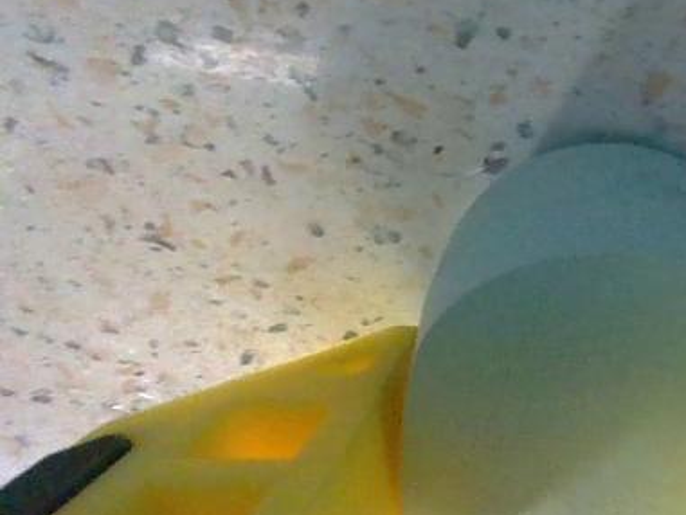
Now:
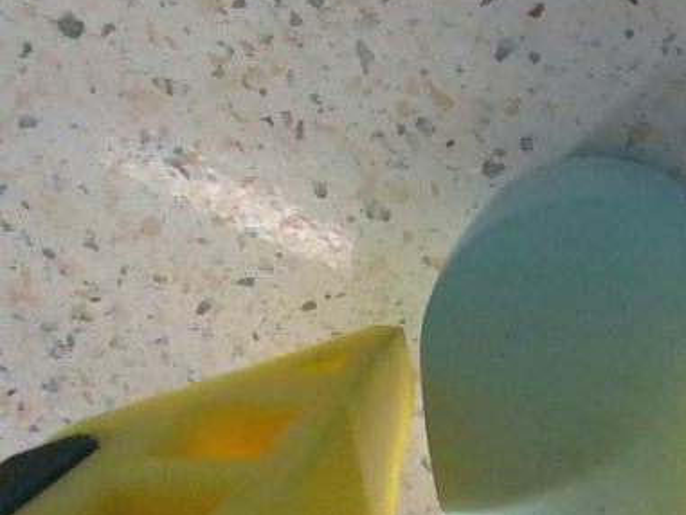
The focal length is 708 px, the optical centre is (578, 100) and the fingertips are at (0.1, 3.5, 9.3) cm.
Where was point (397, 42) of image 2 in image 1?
[335, 57]
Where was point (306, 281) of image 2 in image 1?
[338, 315]
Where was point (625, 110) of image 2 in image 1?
[631, 66]
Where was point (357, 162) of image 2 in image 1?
[343, 193]
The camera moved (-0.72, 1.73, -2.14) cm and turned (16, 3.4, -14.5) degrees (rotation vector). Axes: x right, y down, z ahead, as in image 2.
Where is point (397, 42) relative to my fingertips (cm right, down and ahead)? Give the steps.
Same point in image 1: (335, 57)
Lens distortion: small
Corrected for the turn = (335, 57) rotated by (-16, -3.4, 14.5) degrees = (278, 188)
Parallax in y = 188 − 42 = 146 px
Pixels from centre = 188 − 100 = 88 px
Depth = (focal length × move down − pixels from centre × move ahead) ÷ parallax = (708 × 1.73 − 88 × (-2.14)) ÷ 146 = (1224.84 − (-188.32)) ÷ 146 = 1413.16 ÷ 146 = 9.7 cm
Right of the camera = (x − centre x) × depth ÷ focal length = (397 − 578) × 9.7 ÷ 708 = -2.5 cm
Down from the camera = (y − centre y) × depth ÷ focal length = (42 − 100) × 9.7 ÷ 708 = -0.8 cm
Offset = (right, down, depth) − fingertips = (-2.5, -0.8, 9.7) − (0.1, 3.5, 9.3) = (-2.6, -4.3, 0.4) cm
Is that point where the fingertips would close? no
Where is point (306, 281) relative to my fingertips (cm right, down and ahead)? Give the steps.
Same point in image 1: (338, 315)
Lens distortion: small
Corrected for the turn = (338, 315) rotated by (-16, -3.4, 14.5) degrees = (175, 476)
Parallax in y = 476 − 281 = 195 px
Pixels from centre = 476 − 100 = 376 px
Depth = (focal length × move down − pixels from centre × move ahead) ÷ parallax = (708 × 1.73 − 376 × (-2.14)) ÷ 195 = (1224.84 − (-804.64)) ÷ 195 = 2029.48 ÷ 195 = 10.4 cm
Right of the camera = (x − centre x) × depth ÷ focal length = (306 − 578) × 10.4 ÷ 708 = -4.0 cm
Down from the camera = (y − centre y) × depth ÷ focal length = (281 − 100) × 10.4 ÷ 708 = 2.7 cm
Offset = (right, down, depth) − fingertips = (-4.0, 2.7, 10.4) − (0.1, 3.5, 9.3) = (-4.1, -0.8, 1.1) cm
Is that point where the fingertips would close? maybe
